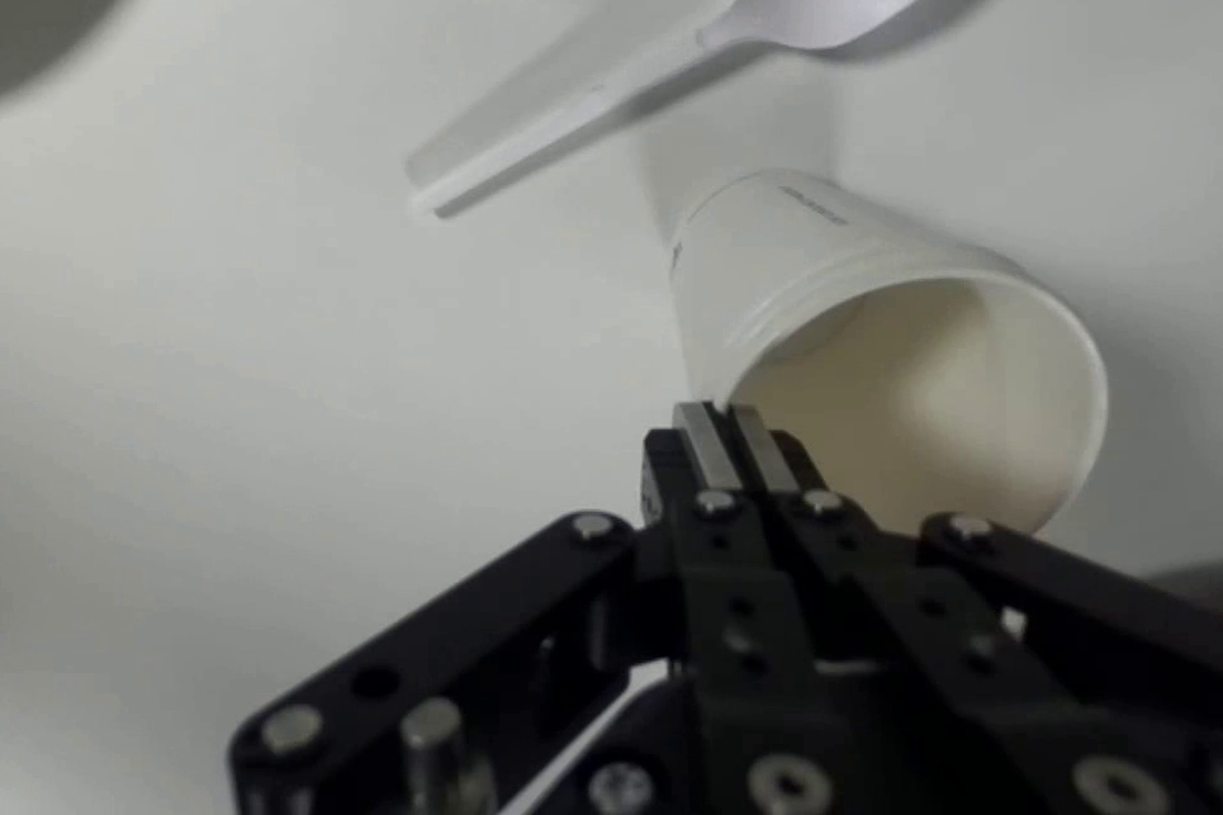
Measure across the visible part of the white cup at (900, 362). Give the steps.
Physical size: about 12.3 cm
Edge pixels: (687, 214), (1080, 486)
Apparent size = sqrt((1080 - 687)^2 + (486 - 214)^2) = 478 px
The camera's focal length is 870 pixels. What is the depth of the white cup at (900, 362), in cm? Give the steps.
Depth = focal length * physical size / apparent size = 870 * 12.3 / 478 = 22.4 cm
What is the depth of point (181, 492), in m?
0.309
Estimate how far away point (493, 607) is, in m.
0.102
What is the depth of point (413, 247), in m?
0.270
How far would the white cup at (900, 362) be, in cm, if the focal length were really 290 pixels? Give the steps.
Depth = focal length * physical size / apparent size = 290 * 12.3 / 478 = 7.5 cm
